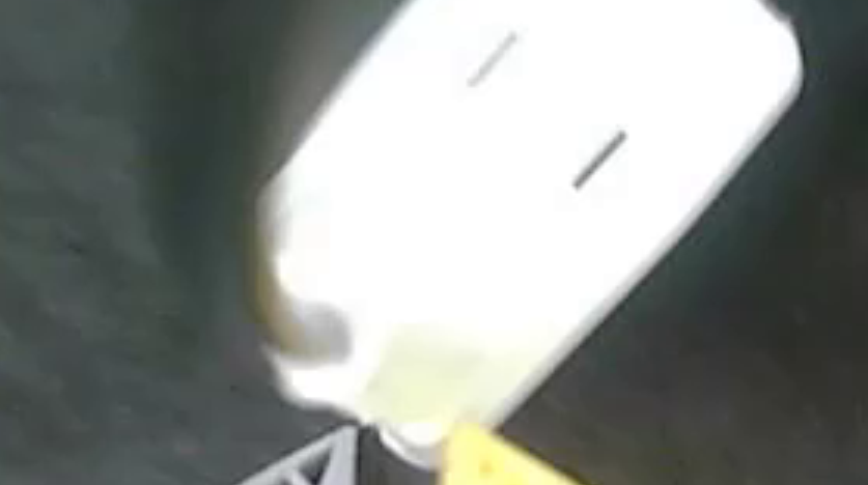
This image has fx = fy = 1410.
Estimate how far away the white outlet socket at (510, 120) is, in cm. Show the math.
Actual size ≈ 3.1 cm
Edge pixels: (393, 15), (661, 256)
Apparent size = sqrt((661 - 393)^2 + (256 - 15)^2) = 360 px
Distance = focal length * actual size / apparent size = 1410 * 3.1 / 360 = 12.1 cm
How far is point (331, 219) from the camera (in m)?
0.12
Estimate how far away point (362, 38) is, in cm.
13.8
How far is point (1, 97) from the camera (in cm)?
14.3
